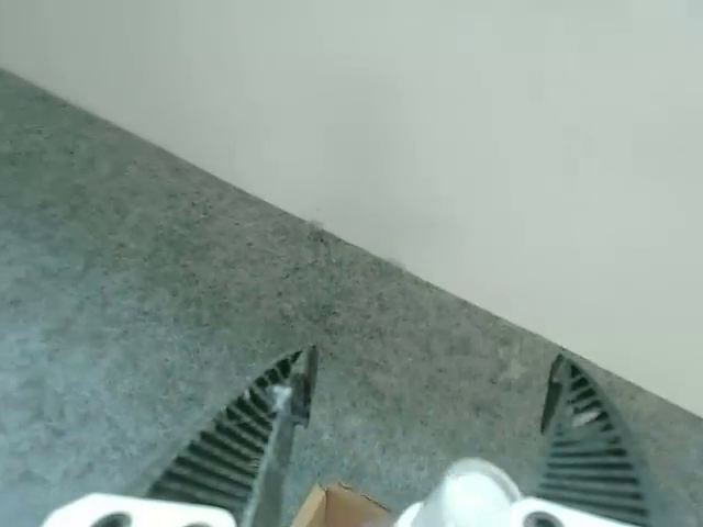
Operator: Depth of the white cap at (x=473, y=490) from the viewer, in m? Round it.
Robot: Roughly 0.10 m from the viewpoint.
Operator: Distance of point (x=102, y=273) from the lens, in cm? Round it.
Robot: Its depth is about 30 cm.
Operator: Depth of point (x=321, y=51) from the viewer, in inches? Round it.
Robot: That's 11 in.
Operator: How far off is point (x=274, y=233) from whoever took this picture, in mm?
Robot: Its depth is about 345 mm.
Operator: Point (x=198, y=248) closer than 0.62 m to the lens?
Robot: Yes
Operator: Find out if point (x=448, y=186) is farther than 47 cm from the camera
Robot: No
